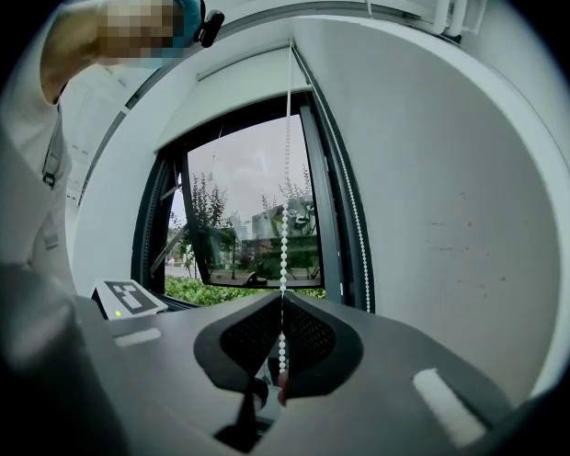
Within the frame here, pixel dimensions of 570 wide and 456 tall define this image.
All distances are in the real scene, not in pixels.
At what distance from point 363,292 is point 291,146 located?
1.812 ft

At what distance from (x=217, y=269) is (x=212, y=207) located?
320mm

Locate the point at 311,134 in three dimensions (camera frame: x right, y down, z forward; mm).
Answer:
(71, -255, 334)

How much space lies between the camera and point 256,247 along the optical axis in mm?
614

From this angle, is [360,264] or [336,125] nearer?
[360,264]

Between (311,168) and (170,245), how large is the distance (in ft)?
2.250

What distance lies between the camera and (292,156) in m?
0.525

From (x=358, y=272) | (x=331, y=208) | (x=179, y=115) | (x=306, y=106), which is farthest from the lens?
(x=179, y=115)

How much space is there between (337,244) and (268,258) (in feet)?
1.323

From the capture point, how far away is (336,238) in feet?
0.869

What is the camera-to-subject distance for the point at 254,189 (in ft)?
1.881

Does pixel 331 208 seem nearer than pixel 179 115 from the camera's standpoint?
Yes

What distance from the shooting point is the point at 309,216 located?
1.802 feet

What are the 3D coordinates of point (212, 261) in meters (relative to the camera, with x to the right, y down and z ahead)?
(-0.373, 0.174, 0.663)

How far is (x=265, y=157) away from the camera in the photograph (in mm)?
544

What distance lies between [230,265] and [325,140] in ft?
2.120

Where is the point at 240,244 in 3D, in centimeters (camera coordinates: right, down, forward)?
(-20.5, 7.4, 62.3)

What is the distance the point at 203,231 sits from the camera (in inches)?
25.36

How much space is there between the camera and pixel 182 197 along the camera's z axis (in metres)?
0.629

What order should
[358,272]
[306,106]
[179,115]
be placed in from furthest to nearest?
[179,115]
[306,106]
[358,272]

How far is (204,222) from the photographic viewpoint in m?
0.636

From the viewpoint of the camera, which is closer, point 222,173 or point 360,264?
point 360,264

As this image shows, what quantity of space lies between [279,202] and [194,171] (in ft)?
1.564
